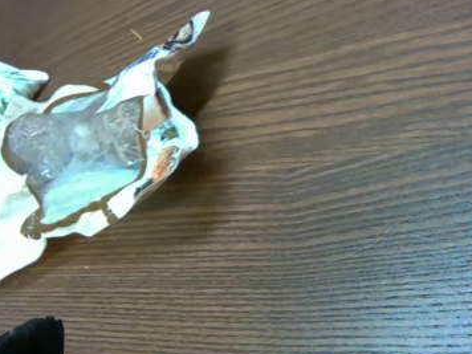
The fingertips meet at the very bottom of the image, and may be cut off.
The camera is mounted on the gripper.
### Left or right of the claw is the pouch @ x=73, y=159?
From what I can see, left.

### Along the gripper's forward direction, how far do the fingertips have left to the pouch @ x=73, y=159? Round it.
6 inches or so.

